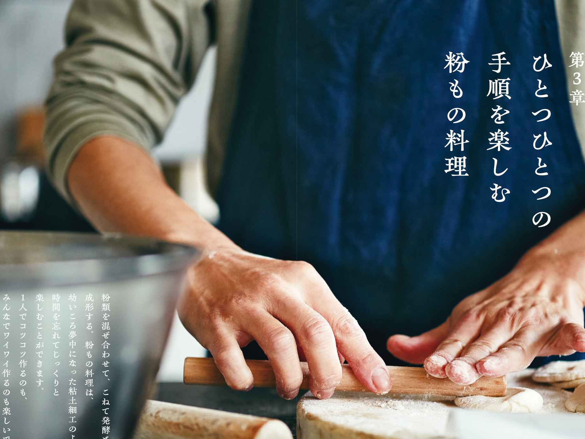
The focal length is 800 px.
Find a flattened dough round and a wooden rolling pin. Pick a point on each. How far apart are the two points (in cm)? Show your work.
Flattened dough round: at (575, 370), depth ≈ 66.9 cm
Wooden rolling pin: at (349, 379), depth ≈ 62.0 cm
Gap in the image plane ≈ 19.2 cm
Depth gap = 66.9 - 62.0 = 4.9 cm
Straight-line distance = sqrt(gap in the image plane^2 + depth gap^2) = sqrt(19.2^2 + 4.9^2) = 19.8 cm
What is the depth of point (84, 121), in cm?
78.1
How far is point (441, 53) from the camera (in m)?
0.705
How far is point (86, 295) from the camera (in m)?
0.390
